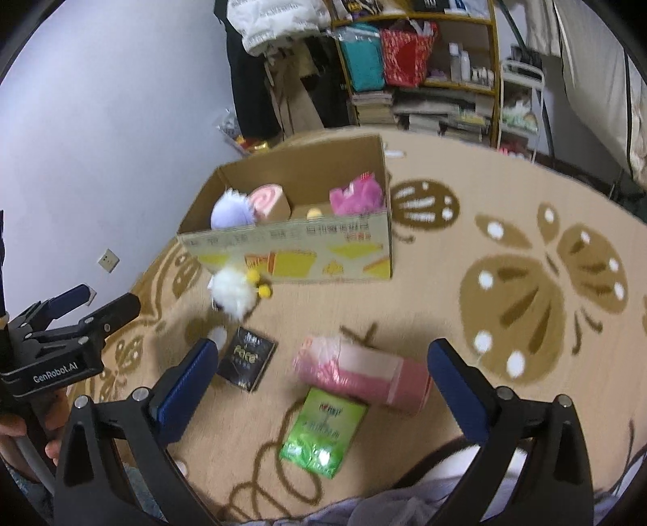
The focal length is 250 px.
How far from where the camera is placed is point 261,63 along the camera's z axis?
788 millimetres

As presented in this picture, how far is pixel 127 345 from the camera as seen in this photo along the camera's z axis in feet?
1.086

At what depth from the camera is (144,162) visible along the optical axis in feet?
2.776

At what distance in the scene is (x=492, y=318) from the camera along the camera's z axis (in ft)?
0.725

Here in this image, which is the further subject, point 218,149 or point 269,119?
point 218,149

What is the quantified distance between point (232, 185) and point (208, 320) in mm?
209

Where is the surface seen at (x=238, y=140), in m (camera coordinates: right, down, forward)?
(-0.422, -0.639, 1.080)

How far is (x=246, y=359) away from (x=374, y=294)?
160 mm

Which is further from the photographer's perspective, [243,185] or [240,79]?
[240,79]

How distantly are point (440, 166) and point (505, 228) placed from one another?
0.561 feet

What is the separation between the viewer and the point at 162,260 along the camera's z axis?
17.30 inches

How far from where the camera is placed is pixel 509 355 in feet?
0.634

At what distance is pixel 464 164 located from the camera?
377 millimetres

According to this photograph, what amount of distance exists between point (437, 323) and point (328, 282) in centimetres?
13.6

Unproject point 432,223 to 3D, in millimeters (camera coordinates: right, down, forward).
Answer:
(147, -60, 312)

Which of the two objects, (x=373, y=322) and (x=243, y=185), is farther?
(x=243, y=185)

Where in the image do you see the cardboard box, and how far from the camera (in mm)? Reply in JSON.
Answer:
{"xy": [291, 259], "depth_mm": 269}

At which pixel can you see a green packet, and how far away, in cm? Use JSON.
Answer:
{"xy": [324, 431], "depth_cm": 18.0}

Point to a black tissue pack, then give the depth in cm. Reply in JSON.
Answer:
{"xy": [247, 358], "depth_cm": 24.7}

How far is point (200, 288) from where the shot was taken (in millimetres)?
350

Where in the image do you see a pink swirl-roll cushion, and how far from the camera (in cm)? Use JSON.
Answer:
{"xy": [269, 200], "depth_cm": 33.2}
